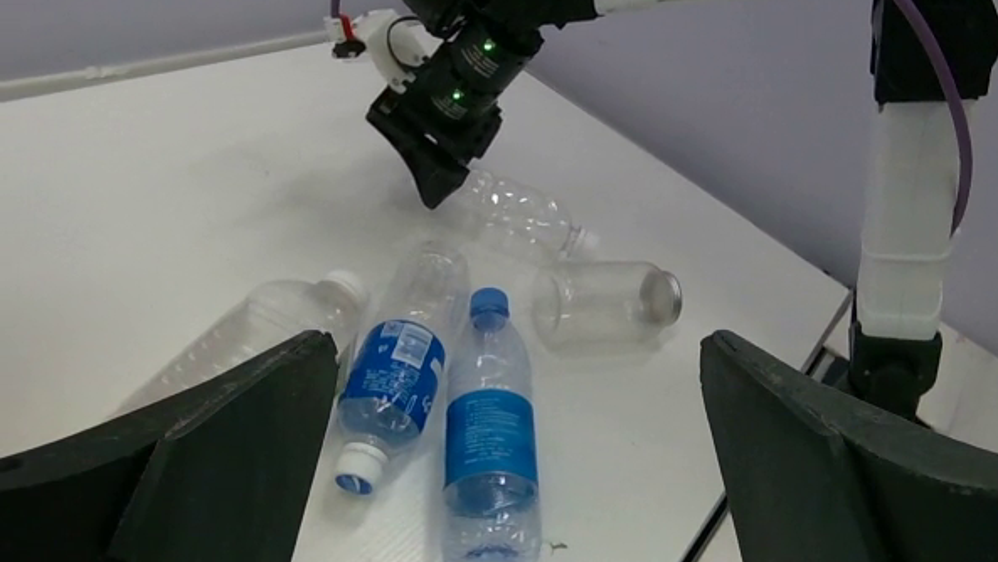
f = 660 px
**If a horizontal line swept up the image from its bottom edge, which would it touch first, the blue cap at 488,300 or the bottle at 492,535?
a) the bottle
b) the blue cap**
a

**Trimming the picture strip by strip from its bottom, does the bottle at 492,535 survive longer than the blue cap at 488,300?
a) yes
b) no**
b

